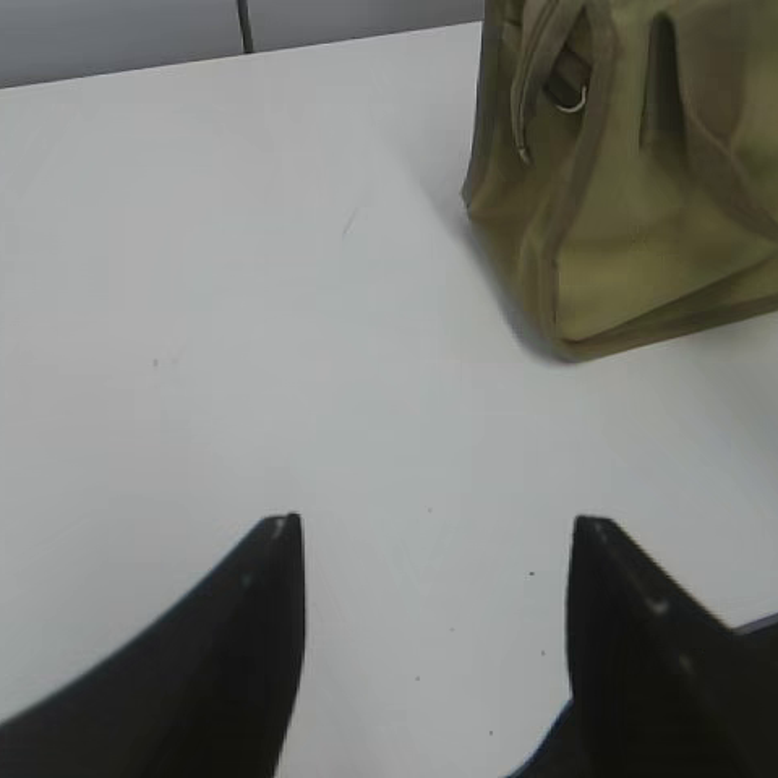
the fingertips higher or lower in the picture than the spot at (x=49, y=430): lower
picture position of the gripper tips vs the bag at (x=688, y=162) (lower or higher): lower
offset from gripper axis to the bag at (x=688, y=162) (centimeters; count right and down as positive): [12, -3]
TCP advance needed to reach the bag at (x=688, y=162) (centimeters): 28
